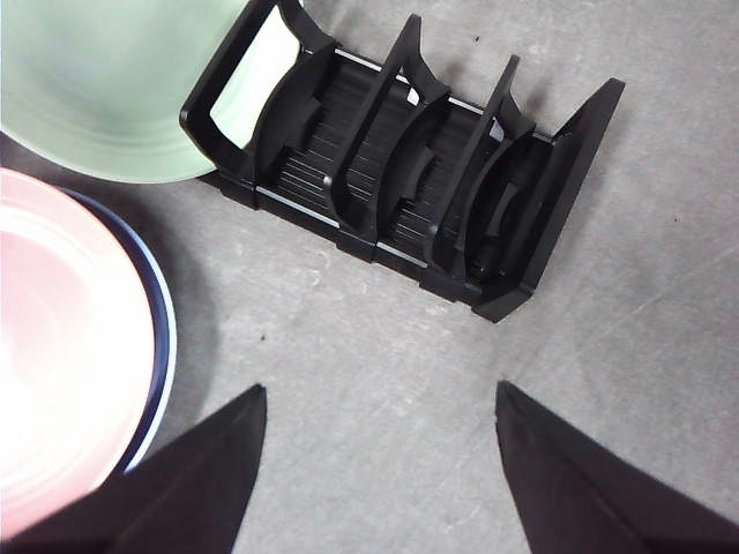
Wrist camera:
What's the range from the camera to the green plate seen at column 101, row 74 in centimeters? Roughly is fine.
27
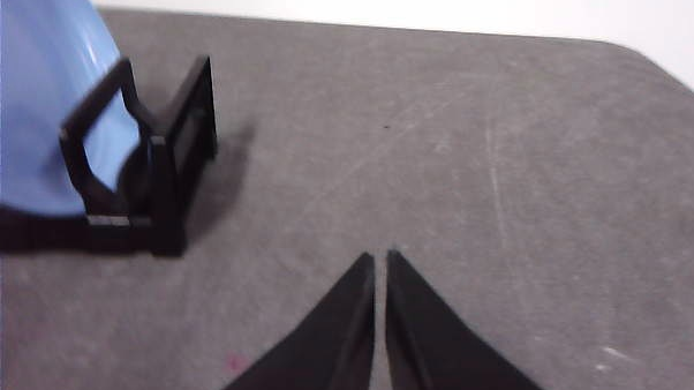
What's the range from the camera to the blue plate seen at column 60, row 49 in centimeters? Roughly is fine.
37
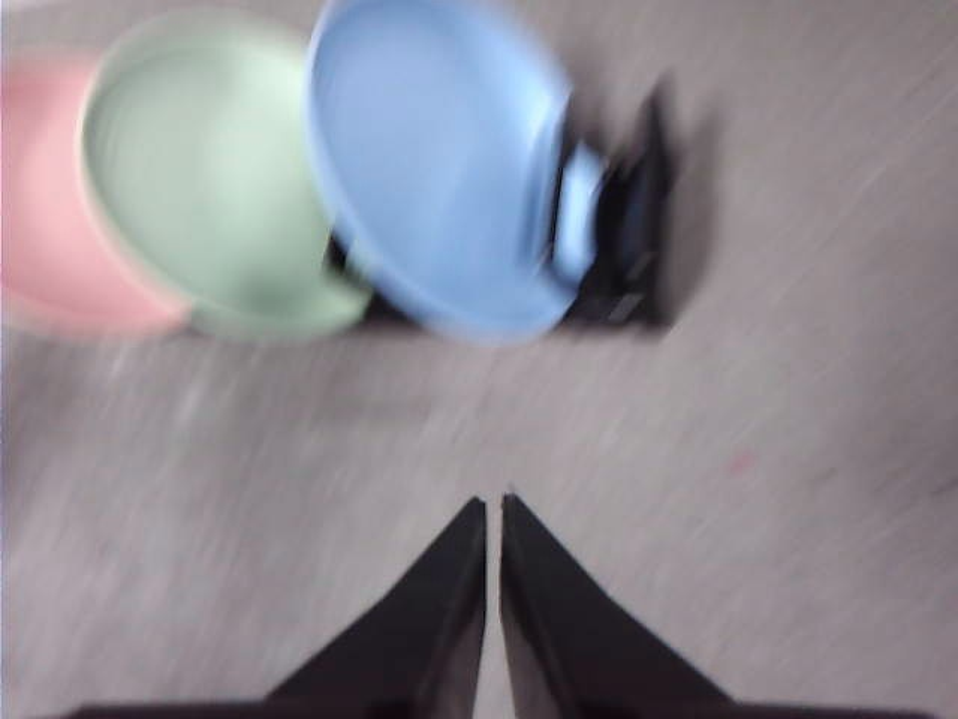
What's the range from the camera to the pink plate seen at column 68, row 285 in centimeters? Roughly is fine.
44
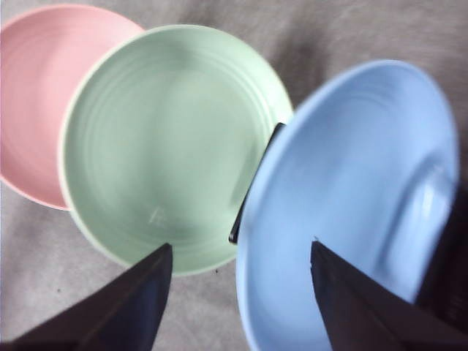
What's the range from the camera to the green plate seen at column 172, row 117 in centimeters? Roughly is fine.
28
